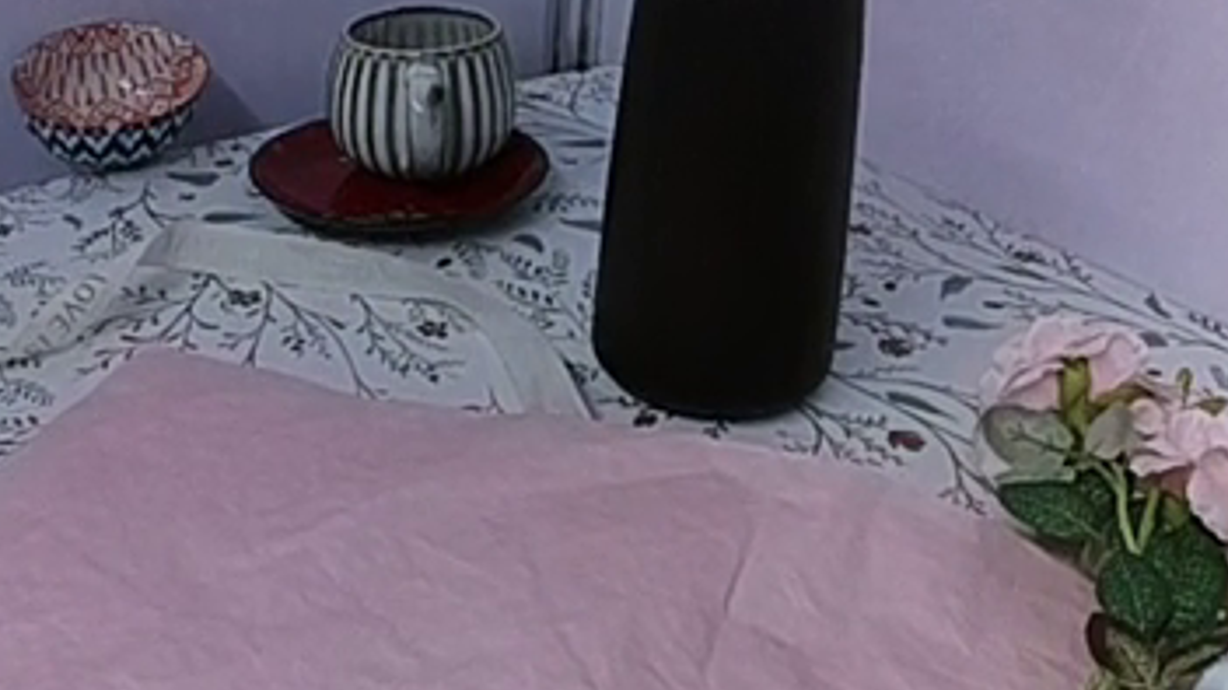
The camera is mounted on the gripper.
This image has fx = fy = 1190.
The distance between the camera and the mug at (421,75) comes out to 55 cm.
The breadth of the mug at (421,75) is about 9 cm.
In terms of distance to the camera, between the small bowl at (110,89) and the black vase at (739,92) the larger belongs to the small bowl.
